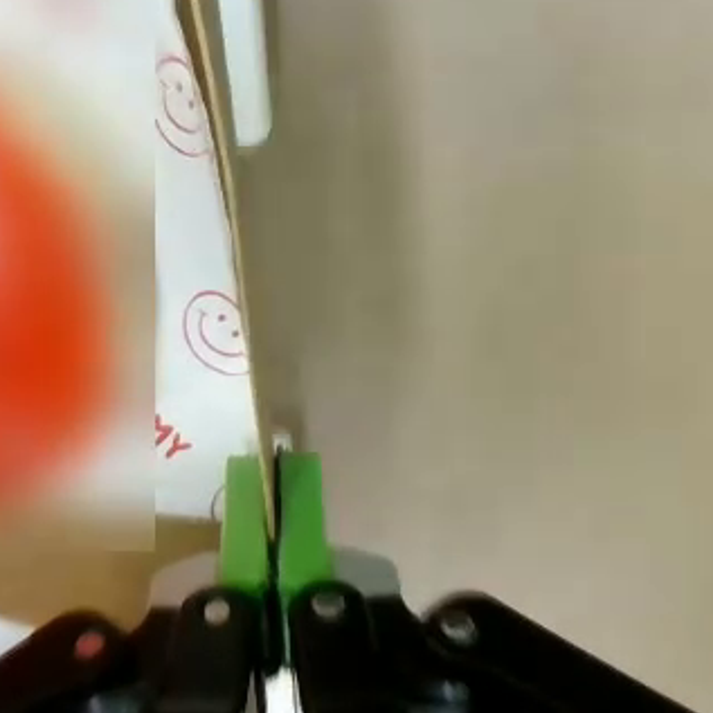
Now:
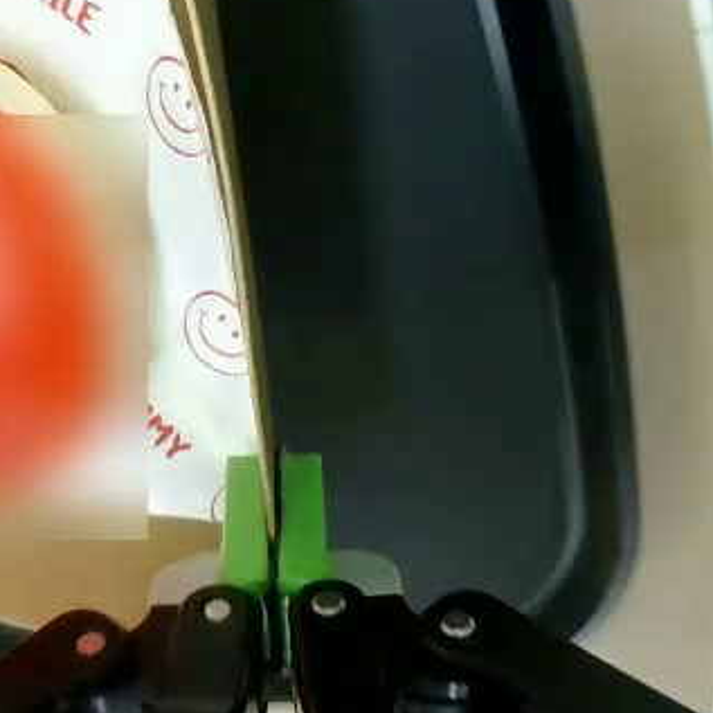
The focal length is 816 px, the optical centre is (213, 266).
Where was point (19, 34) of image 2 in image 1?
moved
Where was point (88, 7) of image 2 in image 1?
moved
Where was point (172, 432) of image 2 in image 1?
moved
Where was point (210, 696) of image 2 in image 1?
on the gripper
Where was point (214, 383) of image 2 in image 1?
moved
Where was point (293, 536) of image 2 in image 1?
on the gripper
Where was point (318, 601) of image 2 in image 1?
on the gripper
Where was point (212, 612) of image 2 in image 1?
on the gripper
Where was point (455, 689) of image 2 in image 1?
on the gripper
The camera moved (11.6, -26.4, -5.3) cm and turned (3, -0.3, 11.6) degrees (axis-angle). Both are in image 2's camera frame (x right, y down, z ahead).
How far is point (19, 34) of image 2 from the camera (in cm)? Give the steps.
Same point in image 1: it moved, so can't triangulate
Depth by eye ≈ 13.5 cm
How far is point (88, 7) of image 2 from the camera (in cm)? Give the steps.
Same point in image 1: it moved, so can't triangulate
Depth by eye ≈ 13.0 cm
